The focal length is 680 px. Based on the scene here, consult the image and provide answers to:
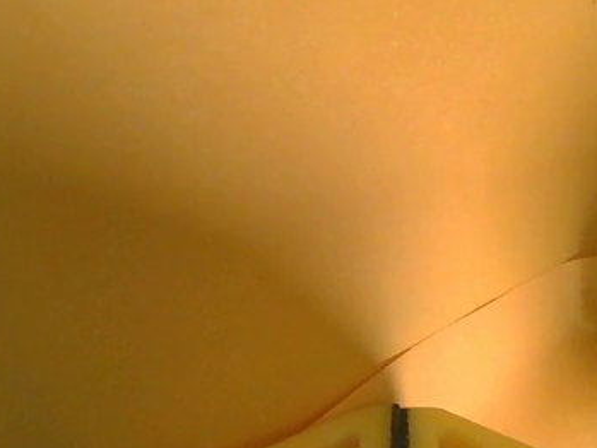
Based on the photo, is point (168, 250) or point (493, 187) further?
point (493, 187)

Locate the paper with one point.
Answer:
(238, 88)

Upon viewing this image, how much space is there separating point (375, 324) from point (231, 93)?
0.036 meters

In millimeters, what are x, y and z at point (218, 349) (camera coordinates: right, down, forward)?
(-9, 14, 77)

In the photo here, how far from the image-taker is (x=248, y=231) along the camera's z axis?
0.249 ft

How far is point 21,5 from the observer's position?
0.060 m

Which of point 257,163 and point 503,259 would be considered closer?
point 257,163

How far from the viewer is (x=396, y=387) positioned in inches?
3.62

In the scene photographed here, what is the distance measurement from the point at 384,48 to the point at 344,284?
0.096 ft

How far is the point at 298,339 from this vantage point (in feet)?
0.270

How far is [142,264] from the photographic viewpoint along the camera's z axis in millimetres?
71

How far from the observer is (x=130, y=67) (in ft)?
0.216

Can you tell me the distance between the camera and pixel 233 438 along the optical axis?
0.265 ft

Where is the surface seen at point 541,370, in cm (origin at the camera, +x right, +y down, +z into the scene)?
(4.0, 2.4, 10.7)

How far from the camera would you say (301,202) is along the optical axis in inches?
3.10

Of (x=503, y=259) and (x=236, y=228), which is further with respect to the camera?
(x=503, y=259)

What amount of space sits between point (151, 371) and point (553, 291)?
0.064 m

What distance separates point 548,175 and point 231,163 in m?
0.052
